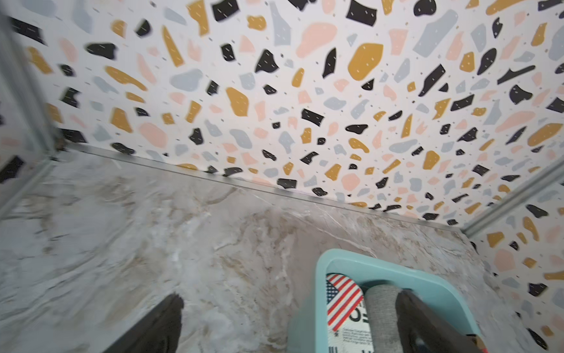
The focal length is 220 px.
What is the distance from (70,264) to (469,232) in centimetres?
104.8

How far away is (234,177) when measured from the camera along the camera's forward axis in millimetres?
574

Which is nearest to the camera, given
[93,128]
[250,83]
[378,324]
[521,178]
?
[378,324]

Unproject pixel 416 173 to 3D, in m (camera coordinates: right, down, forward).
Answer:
(0.369, -0.008, 0.586)

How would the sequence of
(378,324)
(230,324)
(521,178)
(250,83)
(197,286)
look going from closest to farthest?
(378,324) < (230,324) < (197,286) < (250,83) < (521,178)

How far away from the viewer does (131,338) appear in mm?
69

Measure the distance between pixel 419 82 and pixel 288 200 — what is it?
1.220ft

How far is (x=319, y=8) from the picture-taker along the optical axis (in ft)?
1.148

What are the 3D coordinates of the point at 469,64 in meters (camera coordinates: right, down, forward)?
(0.356, -0.198, 0.408)

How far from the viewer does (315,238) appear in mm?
508

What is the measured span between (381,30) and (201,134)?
1.312ft

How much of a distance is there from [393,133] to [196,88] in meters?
0.439

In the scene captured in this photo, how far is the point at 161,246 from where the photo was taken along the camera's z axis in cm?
39.2

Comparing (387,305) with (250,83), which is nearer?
(387,305)

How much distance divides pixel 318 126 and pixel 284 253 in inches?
10.62

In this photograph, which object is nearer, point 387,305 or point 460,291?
point 387,305

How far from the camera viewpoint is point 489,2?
1.142ft

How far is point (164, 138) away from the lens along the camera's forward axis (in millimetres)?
500

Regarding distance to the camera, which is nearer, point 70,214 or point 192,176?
point 70,214

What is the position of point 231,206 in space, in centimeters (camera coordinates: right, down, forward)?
(-11.4, 6.4, 49.5)

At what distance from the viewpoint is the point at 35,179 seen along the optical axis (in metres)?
0.409

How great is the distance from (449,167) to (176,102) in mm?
684

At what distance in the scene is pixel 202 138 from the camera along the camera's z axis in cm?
50.4
